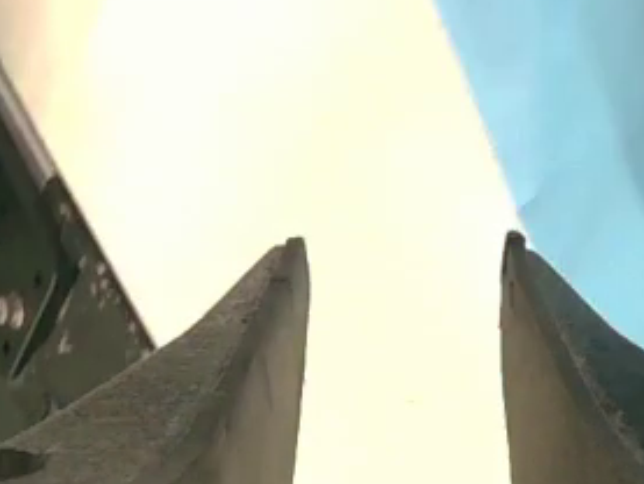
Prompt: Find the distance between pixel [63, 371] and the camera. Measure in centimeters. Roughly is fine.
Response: 41 centimeters

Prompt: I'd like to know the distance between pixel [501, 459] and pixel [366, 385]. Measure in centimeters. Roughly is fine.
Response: 5 centimeters

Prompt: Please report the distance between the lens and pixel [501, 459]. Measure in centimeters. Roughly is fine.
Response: 25 centimeters

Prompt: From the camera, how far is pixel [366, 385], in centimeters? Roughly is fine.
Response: 29 centimeters

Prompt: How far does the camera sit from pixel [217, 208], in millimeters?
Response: 335 millimeters

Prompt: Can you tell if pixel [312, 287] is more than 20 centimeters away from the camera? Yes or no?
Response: yes

